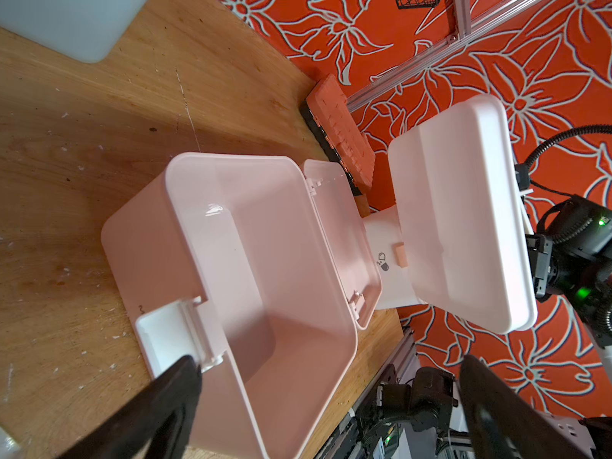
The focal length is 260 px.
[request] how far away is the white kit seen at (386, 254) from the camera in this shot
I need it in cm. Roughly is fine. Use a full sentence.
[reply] The z-distance from the camera to the white kit seen at (386, 254) is 57 centimetres.
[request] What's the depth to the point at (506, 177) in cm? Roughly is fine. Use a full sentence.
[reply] The distance between the lens and the point at (506, 177) is 23 centimetres.
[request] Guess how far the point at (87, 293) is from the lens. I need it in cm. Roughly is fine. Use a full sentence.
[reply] The point at (87, 293) lies at roughly 23 centimetres from the camera.
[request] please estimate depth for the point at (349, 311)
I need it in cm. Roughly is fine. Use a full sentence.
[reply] In camera coordinates, the point at (349, 311) has a depth of 28 centimetres.
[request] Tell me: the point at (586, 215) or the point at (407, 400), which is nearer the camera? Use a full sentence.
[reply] For the point at (586, 215) versus the point at (407, 400), closer to the camera is the point at (586, 215).
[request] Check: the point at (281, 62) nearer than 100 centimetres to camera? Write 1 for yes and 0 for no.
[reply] 1
